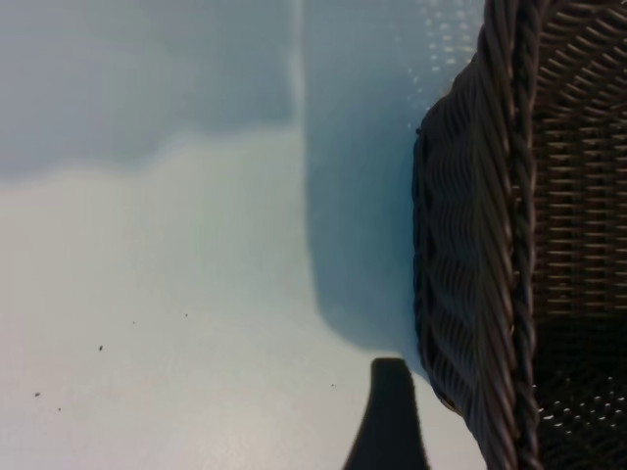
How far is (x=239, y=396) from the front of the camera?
19.8 cm

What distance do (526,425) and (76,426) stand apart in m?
0.147

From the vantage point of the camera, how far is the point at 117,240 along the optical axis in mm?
177

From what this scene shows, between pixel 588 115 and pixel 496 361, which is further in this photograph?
pixel 588 115

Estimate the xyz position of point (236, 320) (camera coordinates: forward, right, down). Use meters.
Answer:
(0.195, -0.032, 0.038)

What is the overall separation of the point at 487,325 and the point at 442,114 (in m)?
0.080

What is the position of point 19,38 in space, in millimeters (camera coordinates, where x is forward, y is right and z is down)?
(160, -94, -58)

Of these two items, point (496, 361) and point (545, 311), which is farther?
point (545, 311)

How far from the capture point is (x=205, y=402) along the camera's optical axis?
0.194 metres

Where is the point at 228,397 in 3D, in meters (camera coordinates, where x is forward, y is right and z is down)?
(0.197, -0.035, 0.067)

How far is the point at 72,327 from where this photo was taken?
174 mm

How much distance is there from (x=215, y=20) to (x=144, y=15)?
0.024m

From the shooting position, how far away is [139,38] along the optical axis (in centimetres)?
17.3

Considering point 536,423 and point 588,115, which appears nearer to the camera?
point 536,423

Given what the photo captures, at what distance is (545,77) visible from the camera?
204 mm

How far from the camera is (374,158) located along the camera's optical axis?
0.690ft

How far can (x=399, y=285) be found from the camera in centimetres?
22.0

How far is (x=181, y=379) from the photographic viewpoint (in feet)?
0.622

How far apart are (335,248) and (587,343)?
5.14 inches

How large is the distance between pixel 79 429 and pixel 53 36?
0.133m

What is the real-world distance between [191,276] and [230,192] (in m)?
0.034
